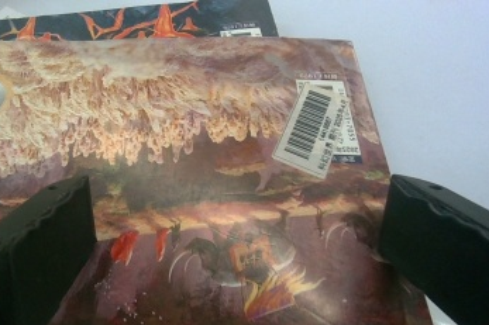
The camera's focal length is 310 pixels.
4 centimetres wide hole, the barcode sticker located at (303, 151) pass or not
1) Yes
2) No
1
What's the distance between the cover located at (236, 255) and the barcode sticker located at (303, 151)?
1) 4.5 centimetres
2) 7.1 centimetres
1
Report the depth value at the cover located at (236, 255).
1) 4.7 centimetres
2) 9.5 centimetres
2
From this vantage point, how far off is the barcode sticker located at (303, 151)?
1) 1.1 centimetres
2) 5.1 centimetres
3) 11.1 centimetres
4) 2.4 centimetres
3
